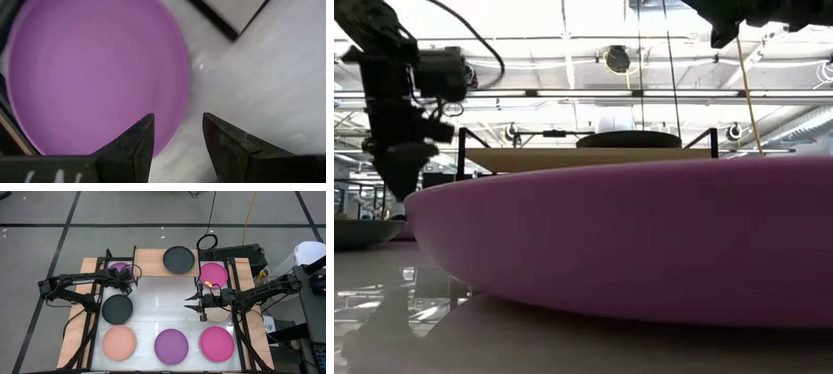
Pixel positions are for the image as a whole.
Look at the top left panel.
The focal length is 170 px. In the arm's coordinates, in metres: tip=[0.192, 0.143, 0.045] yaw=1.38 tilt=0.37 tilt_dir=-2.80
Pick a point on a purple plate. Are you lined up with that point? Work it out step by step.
Purple plate: at (92, 76)
Where the gripper would land: (187, 107)
Error right in the picture ≈ -0.118 m
Error up in the picture ≈ 0.038 m
Picture right, in the arm's axes = (cos(yaw), sin(yaw)) = (cos(1.38), sin(1.38)) = (0.190, 0.982)
Picture up, in the arm's axes = (-sin(yaw), cos(yaw)) = (-0.982, 0.190)
Move = error right * picture right + error up * picture up = -0.118 * (0.190, 0.982) + 0.038 * (-0.982, 0.190) = (-0.060, -0.109) m
New position = tip + move = (0.192, 0.143) + (-0.060, -0.109) = (0.132, 0.034) m
Distance to move = sqrt((-0.060)^2 + (-0.109)^2) = 0.124 m
Lined up (within 0.02 m)? 0.124 >= 0.02, so no
